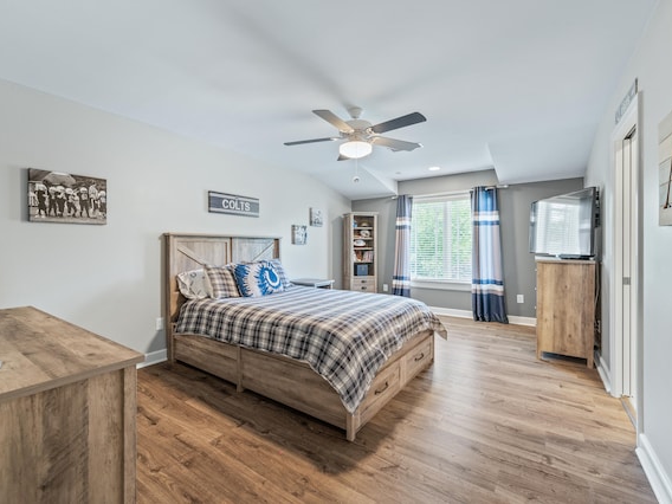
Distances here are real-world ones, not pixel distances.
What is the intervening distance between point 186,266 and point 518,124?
3.76m

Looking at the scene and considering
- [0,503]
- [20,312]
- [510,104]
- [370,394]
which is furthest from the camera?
[510,104]

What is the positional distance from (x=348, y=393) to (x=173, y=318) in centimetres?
219

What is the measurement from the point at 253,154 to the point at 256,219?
2.84 feet

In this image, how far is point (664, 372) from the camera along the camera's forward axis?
5.26 feet

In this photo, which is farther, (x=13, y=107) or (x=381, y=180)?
(x=381, y=180)

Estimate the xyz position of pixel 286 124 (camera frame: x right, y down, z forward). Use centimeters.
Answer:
(-51, -130, 320)

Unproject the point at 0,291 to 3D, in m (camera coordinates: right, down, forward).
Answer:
(-2.48, 0.29, 2.20)

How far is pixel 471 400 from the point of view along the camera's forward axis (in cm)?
255

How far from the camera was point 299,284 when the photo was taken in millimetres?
4486

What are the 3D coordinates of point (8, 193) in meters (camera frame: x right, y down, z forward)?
(-2.48, -0.44, 2.26)

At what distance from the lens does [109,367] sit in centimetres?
84

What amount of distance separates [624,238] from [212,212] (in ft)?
12.9

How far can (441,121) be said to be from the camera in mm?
3181

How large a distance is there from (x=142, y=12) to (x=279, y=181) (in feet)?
10.1

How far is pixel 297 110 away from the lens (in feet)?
9.43

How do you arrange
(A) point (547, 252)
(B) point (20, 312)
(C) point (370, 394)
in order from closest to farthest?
1. (B) point (20, 312)
2. (C) point (370, 394)
3. (A) point (547, 252)

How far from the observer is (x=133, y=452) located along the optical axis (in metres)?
0.89

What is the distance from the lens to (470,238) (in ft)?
17.7

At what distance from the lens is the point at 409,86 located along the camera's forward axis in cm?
249

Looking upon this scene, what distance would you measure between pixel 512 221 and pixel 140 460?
17.3 feet

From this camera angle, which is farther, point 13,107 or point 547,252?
point 547,252

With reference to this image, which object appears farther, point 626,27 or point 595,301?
point 595,301
